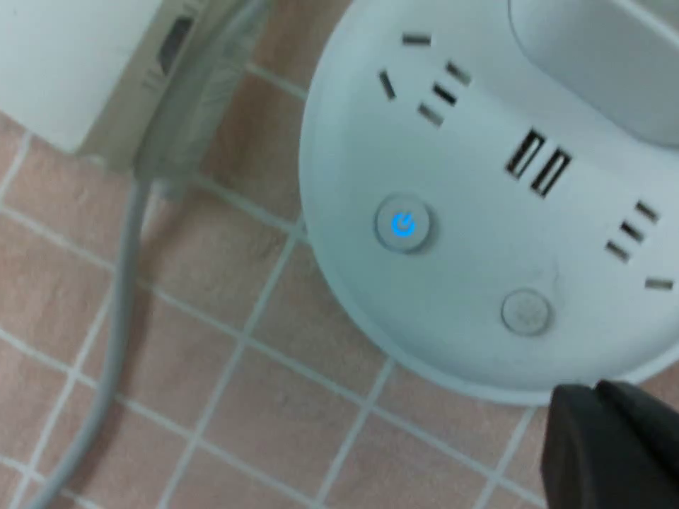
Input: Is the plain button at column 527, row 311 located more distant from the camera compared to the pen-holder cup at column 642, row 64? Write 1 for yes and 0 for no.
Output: 1
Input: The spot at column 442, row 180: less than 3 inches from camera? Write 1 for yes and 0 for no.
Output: 0
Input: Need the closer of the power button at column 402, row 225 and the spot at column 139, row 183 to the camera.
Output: The power button at column 402, row 225
